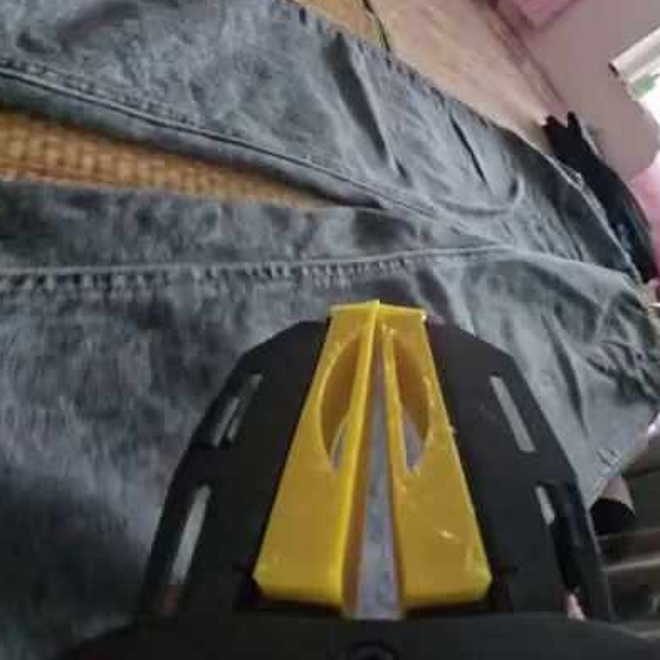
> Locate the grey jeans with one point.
[78, 356]
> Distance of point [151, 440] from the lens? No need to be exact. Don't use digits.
Twenty-three centimetres
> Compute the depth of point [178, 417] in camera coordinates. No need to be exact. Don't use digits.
Twenty-five centimetres
